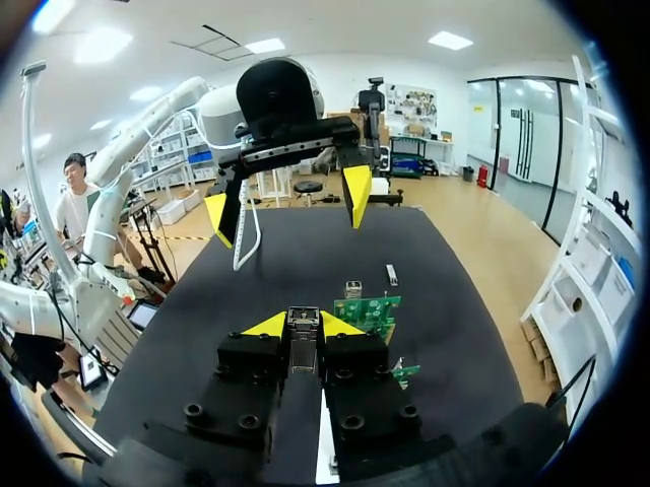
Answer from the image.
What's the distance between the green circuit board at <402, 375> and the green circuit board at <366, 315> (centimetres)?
approximately 7.9 cm
